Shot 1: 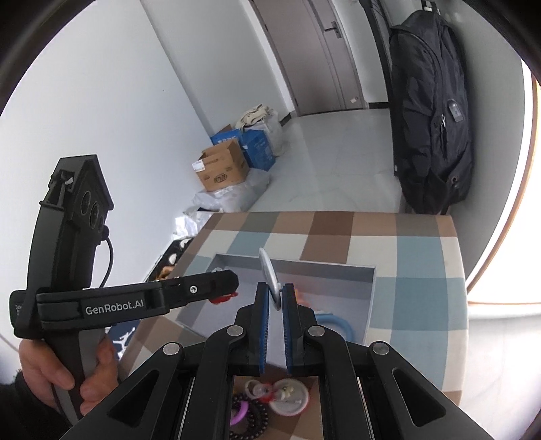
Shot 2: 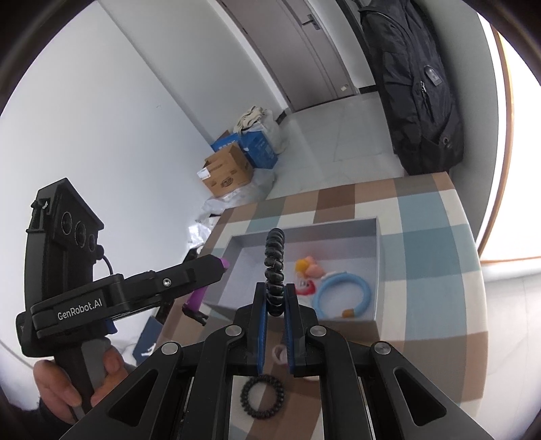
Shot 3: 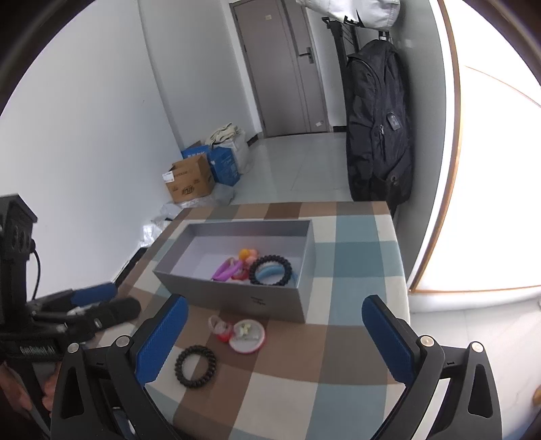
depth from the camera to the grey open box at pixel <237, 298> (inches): 7.8
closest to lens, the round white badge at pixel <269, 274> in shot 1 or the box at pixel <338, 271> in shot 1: round white badge
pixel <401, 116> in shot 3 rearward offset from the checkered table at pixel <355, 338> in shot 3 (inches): 6.2
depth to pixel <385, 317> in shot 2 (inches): 6.6
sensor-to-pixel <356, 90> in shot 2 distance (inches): 70.2
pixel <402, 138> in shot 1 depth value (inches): 13.7
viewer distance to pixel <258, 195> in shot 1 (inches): 47.6
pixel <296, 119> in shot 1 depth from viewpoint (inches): 86.5
